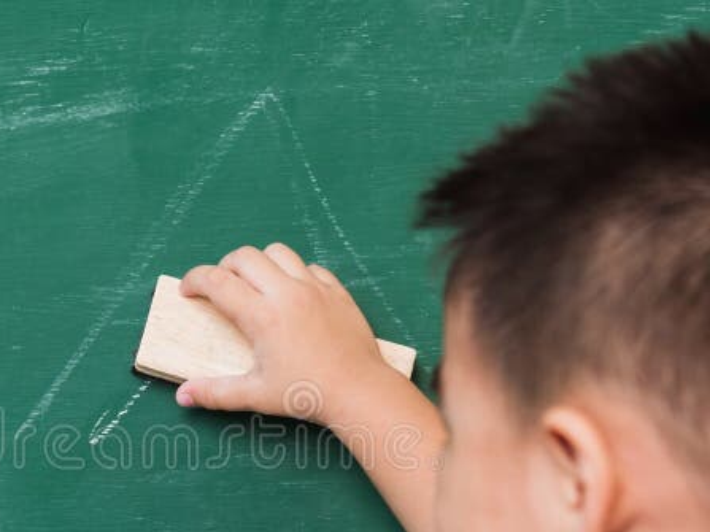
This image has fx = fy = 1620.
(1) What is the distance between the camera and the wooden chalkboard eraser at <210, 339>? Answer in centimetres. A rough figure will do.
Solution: 77 centimetres
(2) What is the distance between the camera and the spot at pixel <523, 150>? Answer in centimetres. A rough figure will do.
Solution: 59 centimetres
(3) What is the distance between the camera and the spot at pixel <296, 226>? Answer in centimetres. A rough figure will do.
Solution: 79 centimetres
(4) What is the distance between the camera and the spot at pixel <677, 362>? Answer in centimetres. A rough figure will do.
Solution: 56 centimetres
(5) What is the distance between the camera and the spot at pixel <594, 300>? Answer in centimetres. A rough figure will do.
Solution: 57 centimetres
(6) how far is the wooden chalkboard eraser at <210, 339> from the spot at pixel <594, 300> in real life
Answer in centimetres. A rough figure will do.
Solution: 25 centimetres
